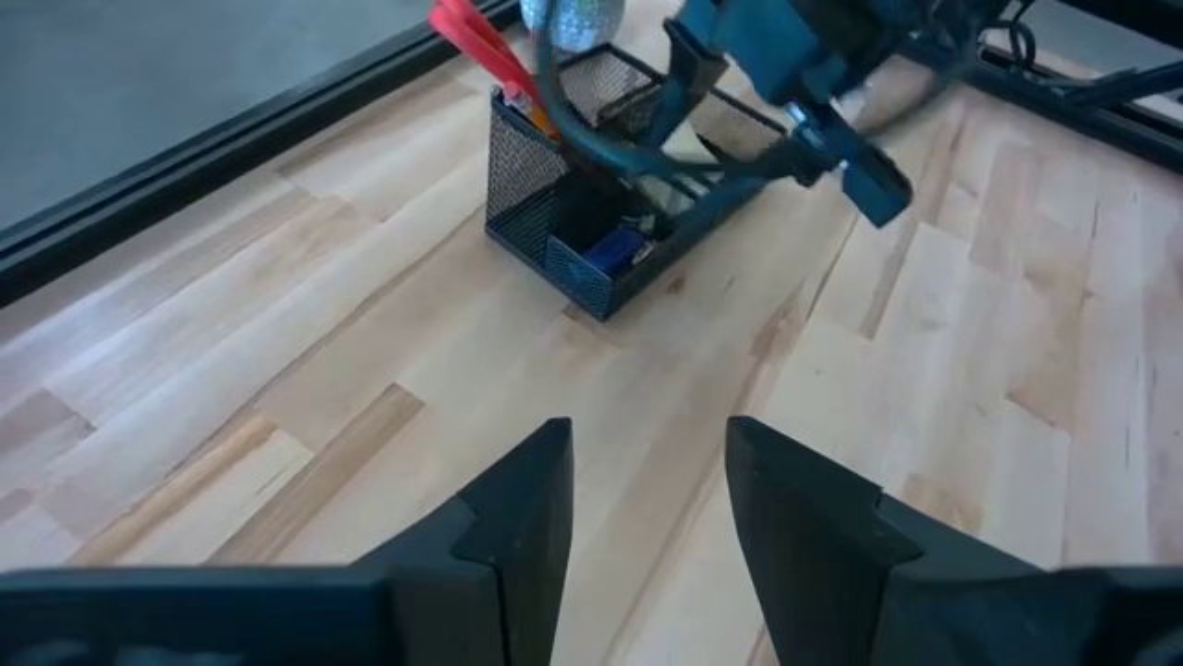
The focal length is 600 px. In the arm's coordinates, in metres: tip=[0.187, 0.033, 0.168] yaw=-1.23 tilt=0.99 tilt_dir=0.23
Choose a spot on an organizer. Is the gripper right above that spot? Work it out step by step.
Organizer: pixel (561, 202)
Spot straight below the gripper: (557, 633)
Gap right in the image ≈ -0.008 m
Gap up in the image ≈ 0.247 m
Image right, in the arm's axes = (cos(yaw), sin(yaw)) = (cos(-1.23), sin(-1.23)) = (0.334, -0.942)
Image up, in the arm's axes = (-sin(yaw), cos(yaw)) = (0.942, 0.334)
Move = gap right × image right + gap up × image up = -0.008 × (0.334, -0.942) + 0.247 × (0.942, 0.334) = (0.230, 0.090) m
Goal = tip + move = (0.187, 0.033) + (0.230, 0.090) = (0.417, 0.123) m
Length of the move = √(0.230² + 0.090²) = 0.247 m
Lined up (within 0.02 m)? 0.247 ≥ 0.02, so no
